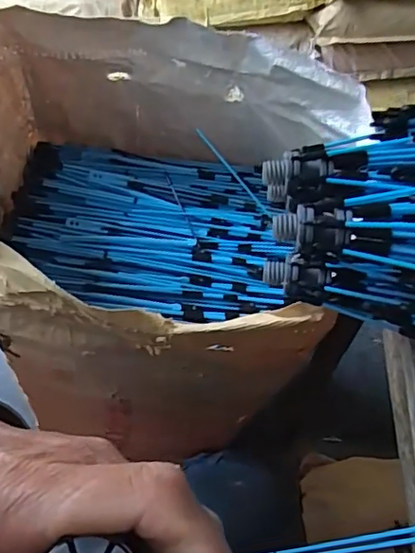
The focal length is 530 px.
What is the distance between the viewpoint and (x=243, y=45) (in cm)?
55.2

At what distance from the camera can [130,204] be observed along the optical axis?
0.579m

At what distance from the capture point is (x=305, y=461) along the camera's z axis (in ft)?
2.869

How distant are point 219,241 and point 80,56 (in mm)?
252

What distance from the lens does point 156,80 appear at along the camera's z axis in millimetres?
602

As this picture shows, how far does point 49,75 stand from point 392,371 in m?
0.482

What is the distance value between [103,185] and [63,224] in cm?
6.3

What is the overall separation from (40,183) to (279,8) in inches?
33.28

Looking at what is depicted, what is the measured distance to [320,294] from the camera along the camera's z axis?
0.295 m

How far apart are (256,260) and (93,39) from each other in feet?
0.946

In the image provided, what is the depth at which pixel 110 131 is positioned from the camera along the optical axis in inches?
26.55

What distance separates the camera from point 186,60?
0.575 meters

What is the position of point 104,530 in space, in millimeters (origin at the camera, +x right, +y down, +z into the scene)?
(-26, 63, 133)

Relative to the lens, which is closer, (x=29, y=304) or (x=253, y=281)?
(x=29, y=304)

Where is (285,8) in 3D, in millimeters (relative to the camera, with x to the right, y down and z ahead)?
(171, -600, 1185)

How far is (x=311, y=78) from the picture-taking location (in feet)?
1.762

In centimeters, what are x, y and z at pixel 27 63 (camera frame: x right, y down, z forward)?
(-20.0, -23.6, 57.8)

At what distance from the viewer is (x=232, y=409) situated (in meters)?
0.667

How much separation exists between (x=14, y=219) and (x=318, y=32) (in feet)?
3.050
